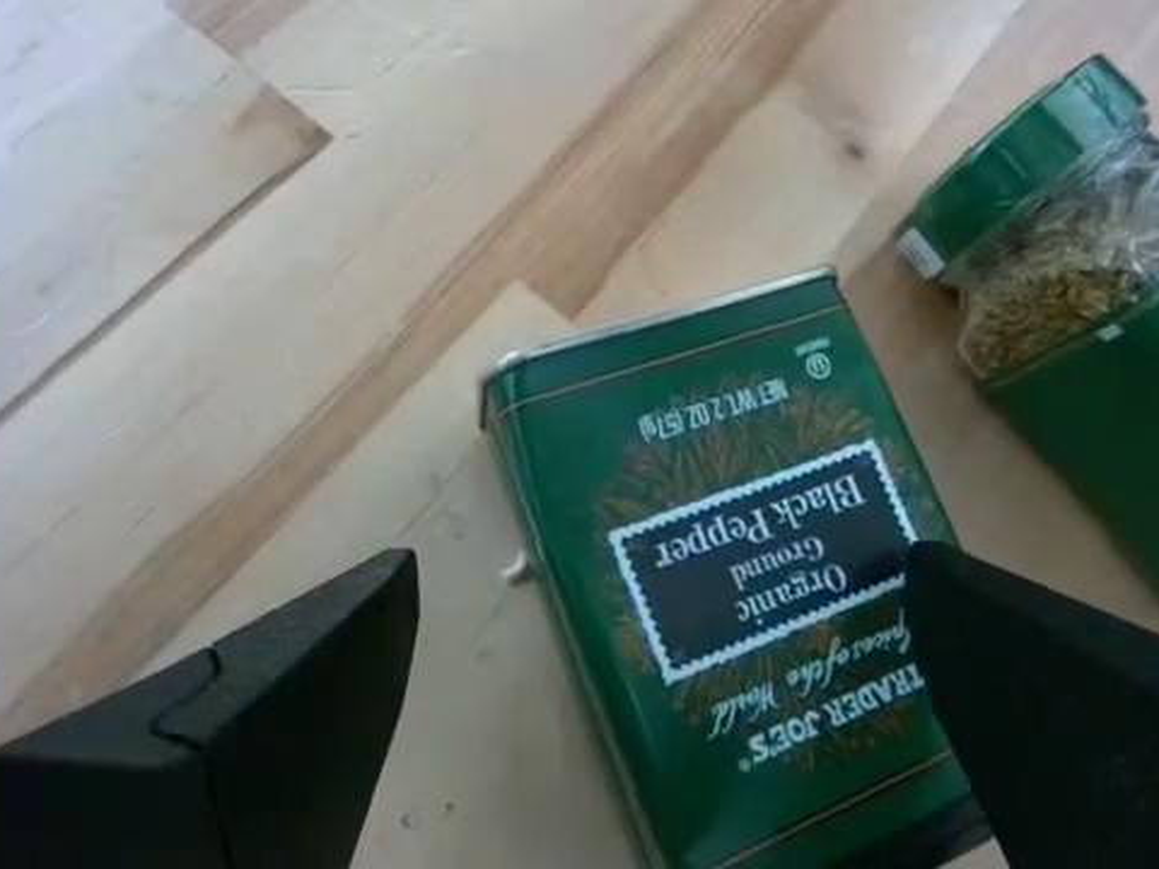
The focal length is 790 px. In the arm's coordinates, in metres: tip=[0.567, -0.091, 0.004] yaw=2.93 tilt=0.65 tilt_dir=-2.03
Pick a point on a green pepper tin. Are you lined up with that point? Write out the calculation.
Green pepper tin: pixel (711, 467)
Going straight down, the gripper lands at: (663, 578)
Gap right in the picture ~ 0.006 m
Gap up in the picture ~ 0.015 m
Picture right, in the arm's axes = (cos(yaw), sin(yaw)) = (cos(2.93), sin(2.93)) = (-0.978, 0.210)
Picture up, in the arm's axes = (-sin(yaw), cos(yaw)) = (-0.210, -0.978)
Move = gap right * picture right + gap up * picture up = 0.006 * (-0.978, 0.210) + 0.015 * (-0.210, -0.978) = (-0.009, -0.013) m
Goal = tip + move = (0.567, -0.091) + (-0.009, -0.013) = (0.558, -0.104) m
Length of the move = sqrt((-0.009)**2 + (-0.013)**2) = 0.016 m
Lined up (within 0.02 m)? 0.016 < 0.02, so yes
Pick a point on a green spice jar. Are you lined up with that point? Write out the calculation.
Green spice jar: pixel (1155, 286)
Going straight down, the gripper lands at: (663, 578)
Gap right in the picture ~ 0.075 m
Gap up in the picture ~ 0.044 m
Picture right, in the arm's axes = (cos(yaw), sin(yaw)) = (cos(2.93), sin(2.93)) = (-0.978, 0.210)
Picture up, in the arm's axes = (-sin(yaw), cos(yaw)) = (-0.210, -0.978)
Move = gap right * picture right + gap up * picture up = 0.075 * (-0.978, 0.210) + 0.044 * (-0.210, -0.978) = (-0.083, -0.027) m
Goal = tip + move = (0.567, -0.091) + (-0.083, -0.027) = (0.484, -0.118) m
Length of the move = sqrt((-0.083)**2 + (-0.027)**2) = 0.087 m
Lined up (within 0.02 m)? 0.087 >= 0.02, so no
